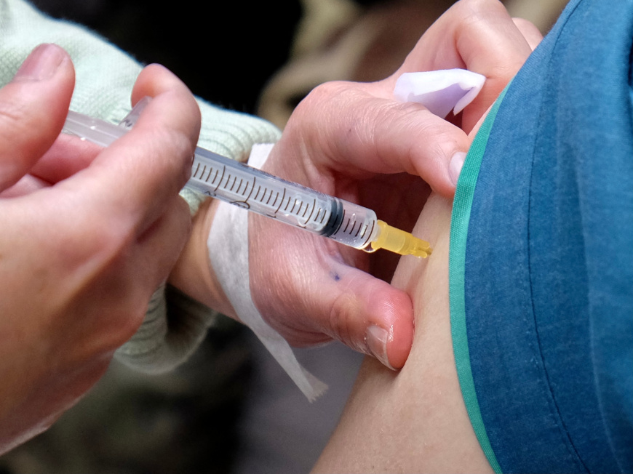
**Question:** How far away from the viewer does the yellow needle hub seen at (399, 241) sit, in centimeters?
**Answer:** 16.9 cm

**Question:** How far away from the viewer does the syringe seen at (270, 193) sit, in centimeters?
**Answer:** 17.6 cm

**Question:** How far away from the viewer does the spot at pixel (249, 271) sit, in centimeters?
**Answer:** 22.0 cm

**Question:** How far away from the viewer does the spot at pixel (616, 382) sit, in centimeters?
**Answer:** 12.0 cm

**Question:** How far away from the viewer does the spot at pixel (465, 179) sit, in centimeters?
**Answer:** 15.6 cm

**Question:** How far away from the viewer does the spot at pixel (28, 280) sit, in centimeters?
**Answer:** 13.5 cm

